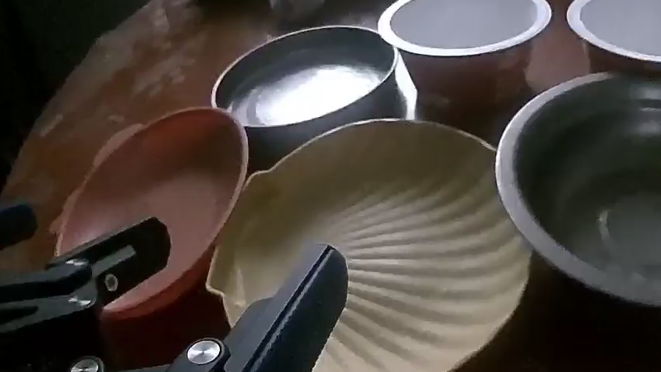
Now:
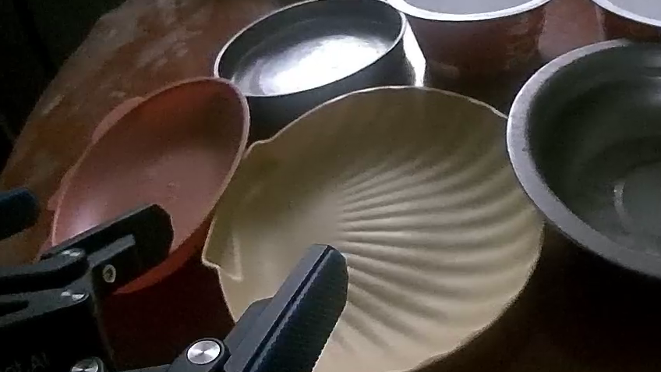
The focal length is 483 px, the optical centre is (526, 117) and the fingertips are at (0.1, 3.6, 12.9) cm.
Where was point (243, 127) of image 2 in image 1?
[242, 157]
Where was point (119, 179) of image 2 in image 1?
[121, 205]
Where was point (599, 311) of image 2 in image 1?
[584, 335]
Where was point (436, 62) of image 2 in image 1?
[428, 94]
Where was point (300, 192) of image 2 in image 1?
[299, 221]
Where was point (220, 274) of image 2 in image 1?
[224, 299]
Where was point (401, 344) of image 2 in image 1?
[397, 366]
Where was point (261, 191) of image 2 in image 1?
[262, 220]
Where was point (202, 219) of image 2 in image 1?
[205, 247]
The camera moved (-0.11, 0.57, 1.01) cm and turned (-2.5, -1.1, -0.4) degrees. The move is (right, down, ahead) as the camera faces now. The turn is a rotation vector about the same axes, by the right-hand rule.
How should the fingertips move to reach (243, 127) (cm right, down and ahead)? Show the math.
In image 1: (242, 157)
Lens distortion: too large to triangulate
Depth ≈ 21.5 cm
Right of the camera ≈ -14.4 cm
Down from the camera ≈ 0.5 cm
Offset = (right, down, depth) − fingertips = (-14.4, 0.5, 21.5) − (0.1, 3.6, 12.9) = (-14.5, -3.1, 8.6) cm
If I closed now, would that point be between the fingertips? no
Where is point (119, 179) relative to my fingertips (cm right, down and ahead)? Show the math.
In image 1: (121, 205)
Lens distortion: too large to triangulate
Depth ≈ 21.1 cm
Right of the camera ≈ -24.5 cm
Down from the camera ≈ 3.8 cm
Offset = (right, down, depth) − fingertips = (-24.5, 3.8, 21.1) − (0.1, 3.6, 12.9) = (-24.6, 0.2, 8.2) cm
If I closed now, would that point be between the fingertips? no
